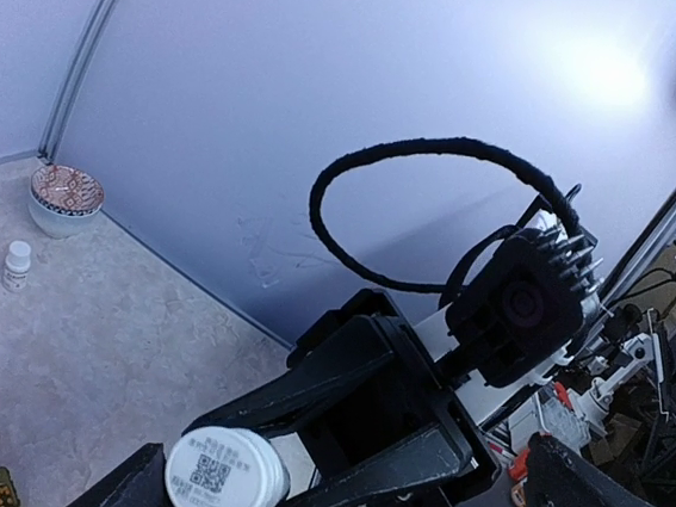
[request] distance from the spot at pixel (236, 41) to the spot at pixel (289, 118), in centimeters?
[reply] 16.0 centimeters
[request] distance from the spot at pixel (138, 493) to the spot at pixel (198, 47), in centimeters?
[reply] 70.0 centimeters
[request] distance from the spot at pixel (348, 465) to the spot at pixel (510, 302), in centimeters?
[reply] 9.7 centimeters
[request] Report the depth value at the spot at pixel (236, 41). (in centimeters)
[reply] 61.0 centimeters
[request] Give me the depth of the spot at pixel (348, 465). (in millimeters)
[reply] 160 millimeters
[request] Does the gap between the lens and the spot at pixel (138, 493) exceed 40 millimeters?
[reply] Yes
